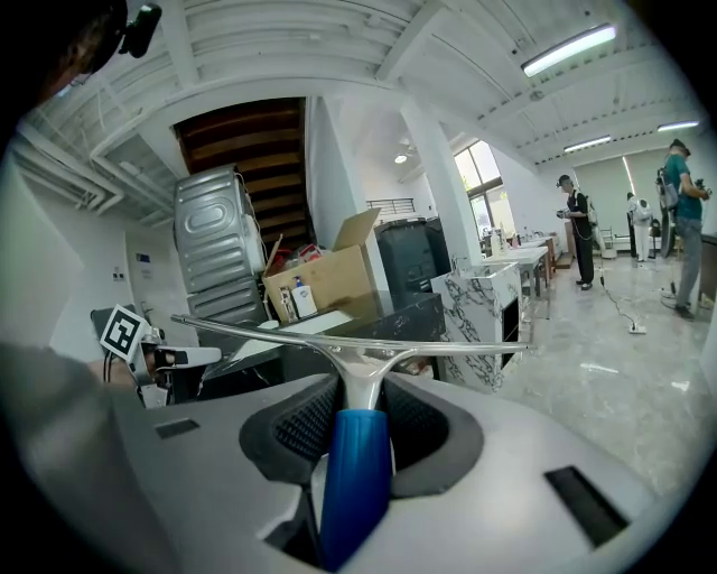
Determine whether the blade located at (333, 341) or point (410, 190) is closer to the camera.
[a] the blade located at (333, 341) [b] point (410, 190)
[a] the blade located at (333, 341)
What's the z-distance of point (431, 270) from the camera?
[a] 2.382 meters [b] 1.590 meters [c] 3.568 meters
[b] 1.590 meters
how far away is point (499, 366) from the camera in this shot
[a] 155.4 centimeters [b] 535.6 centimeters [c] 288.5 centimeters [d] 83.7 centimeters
[d] 83.7 centimeters
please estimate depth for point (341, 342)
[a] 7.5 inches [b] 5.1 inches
[b] 5.1 inches
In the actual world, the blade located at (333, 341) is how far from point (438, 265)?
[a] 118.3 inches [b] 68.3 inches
[b] 68.3 inches
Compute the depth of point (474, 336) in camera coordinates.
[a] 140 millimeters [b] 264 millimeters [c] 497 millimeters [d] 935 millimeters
[d] 935 millimeters
